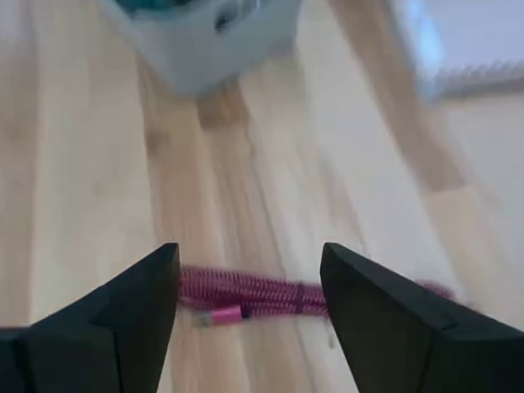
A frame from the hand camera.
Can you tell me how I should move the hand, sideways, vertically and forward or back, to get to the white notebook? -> 19.2cm right / 7.1cm up / 19.6cm forward
